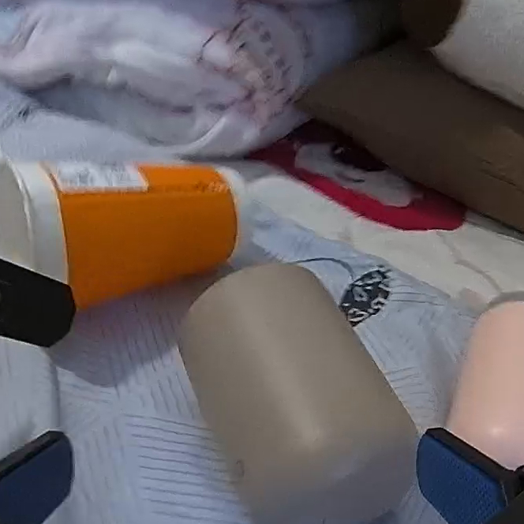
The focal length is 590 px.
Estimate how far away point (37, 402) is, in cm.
27.3
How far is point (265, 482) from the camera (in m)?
0.210
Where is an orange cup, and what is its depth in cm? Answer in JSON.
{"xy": [105, 229], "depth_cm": 27.9}
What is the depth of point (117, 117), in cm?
47.8
